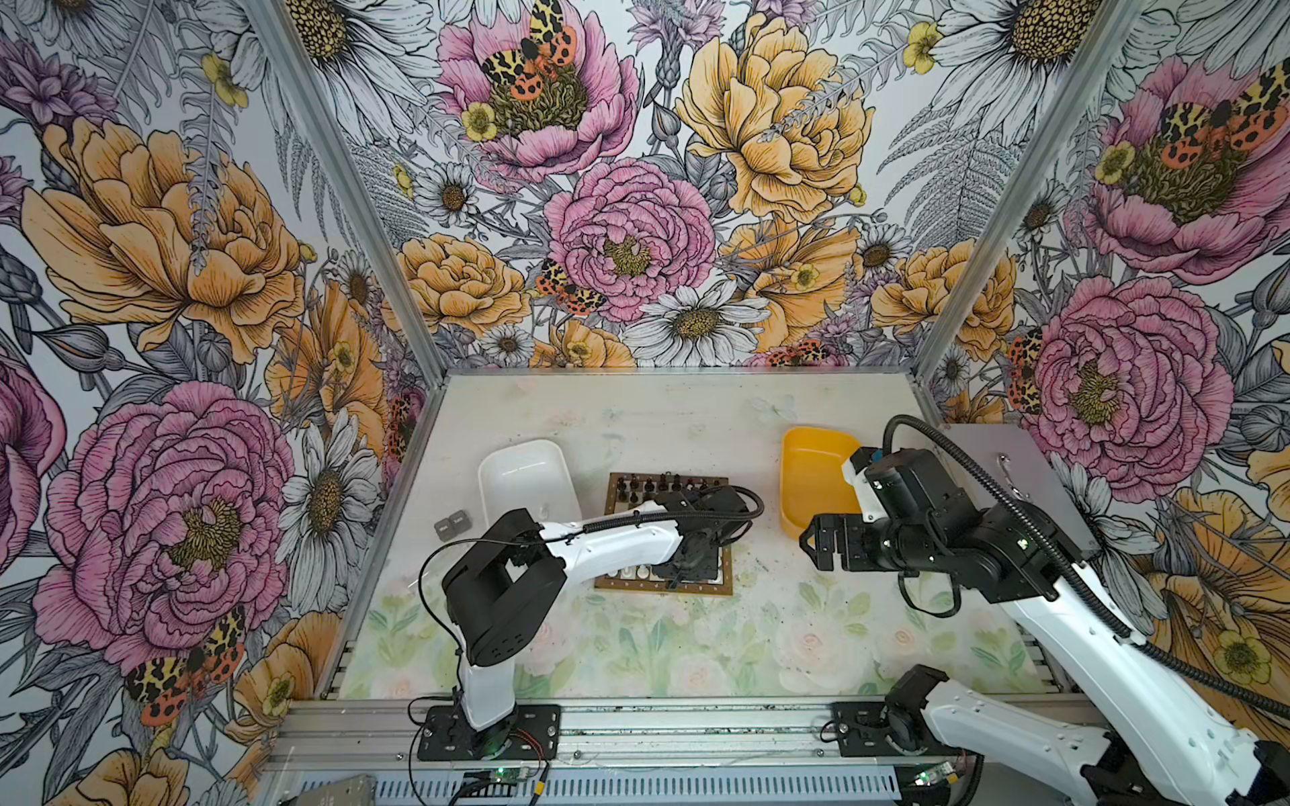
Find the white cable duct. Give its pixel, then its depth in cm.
(846, 788), 71.3 cm
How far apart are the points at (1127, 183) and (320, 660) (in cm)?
145.9
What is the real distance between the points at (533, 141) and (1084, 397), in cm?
100.9
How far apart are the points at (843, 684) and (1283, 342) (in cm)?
68.5
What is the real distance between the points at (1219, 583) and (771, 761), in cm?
60.8
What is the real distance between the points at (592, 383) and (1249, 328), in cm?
107.3
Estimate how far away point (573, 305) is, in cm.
114.8
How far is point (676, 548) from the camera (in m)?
0.619
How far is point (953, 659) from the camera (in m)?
0.835
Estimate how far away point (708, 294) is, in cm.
112.3
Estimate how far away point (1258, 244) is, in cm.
58.4
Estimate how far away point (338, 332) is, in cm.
90.3
